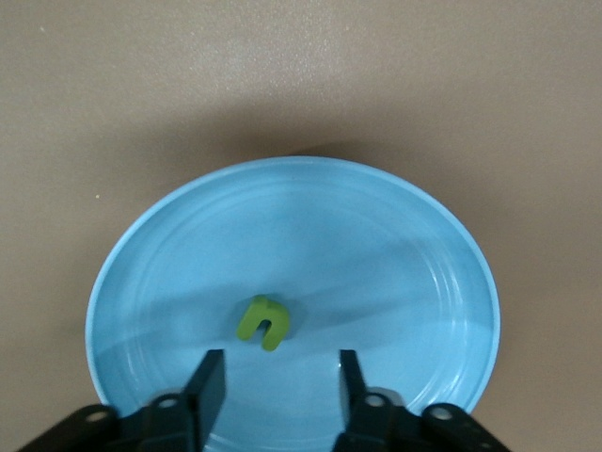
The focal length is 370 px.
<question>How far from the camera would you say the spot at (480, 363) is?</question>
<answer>It's about 188 millimetres away.</answer>
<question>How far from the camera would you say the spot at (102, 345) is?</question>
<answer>It's about 167 millimetres away.</answer>
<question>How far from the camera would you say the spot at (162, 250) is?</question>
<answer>It's about 166 millimetres away.</answer>
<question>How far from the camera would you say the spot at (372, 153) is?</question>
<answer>It's about 169 millimetres away.</answer>
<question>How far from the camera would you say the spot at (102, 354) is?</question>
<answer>It's about 168 millimetres away.</answer>
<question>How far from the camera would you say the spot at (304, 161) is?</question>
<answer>It's about 145 millimetres away.</answer>
